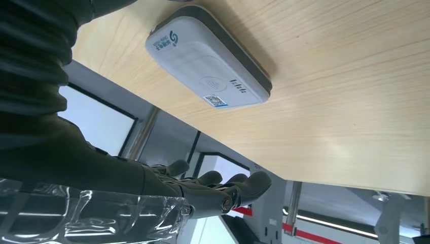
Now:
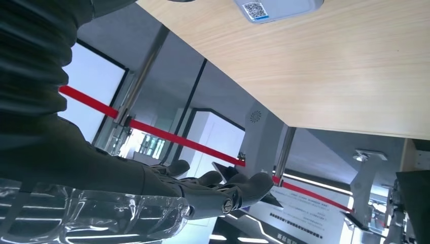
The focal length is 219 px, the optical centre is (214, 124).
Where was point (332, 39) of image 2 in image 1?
[294, 115]
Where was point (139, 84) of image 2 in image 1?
[143, 136]
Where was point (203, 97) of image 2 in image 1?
[210, 142]
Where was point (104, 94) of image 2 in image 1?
[113, 143]
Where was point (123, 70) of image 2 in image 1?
[133, 120]
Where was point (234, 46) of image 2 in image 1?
[211, 117]
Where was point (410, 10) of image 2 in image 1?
[349, 98]
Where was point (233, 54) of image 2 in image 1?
[212, 123]
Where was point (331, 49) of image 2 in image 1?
[296, 122]
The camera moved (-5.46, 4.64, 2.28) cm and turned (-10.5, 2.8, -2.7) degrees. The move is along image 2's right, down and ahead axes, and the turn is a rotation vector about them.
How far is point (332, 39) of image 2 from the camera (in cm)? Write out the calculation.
Match in image 1: (294, 115)
Lens distortion: small
Without the rotation = (294, 115) rotated by (10.5, -2.8, 2.7) degrees = (285, 78)
Disparity in x = 285 - 332 = -47 px
Pixels from centre = 285 - 214 = 71 px
Depth = (focal length × move right - pixels from centre × move ahead) / disparity = (219 × (-5.46) - 71 × 2.28) / (-47) = (-1195.74 - 161.88) / (-47) = -1357.62 / (-47) = 28.9 cm
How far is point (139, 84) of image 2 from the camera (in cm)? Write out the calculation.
Match in image 1: (143, 136)
Lens distortion: small
Without the rotation = (143, 136) rotated by (10.5, -2.8, 2.7) degrees = (131, 92)
Disparity in x = 131 - 139 = -8 px, too small to triangulate
Estimated depth ≈ 128.8 cm
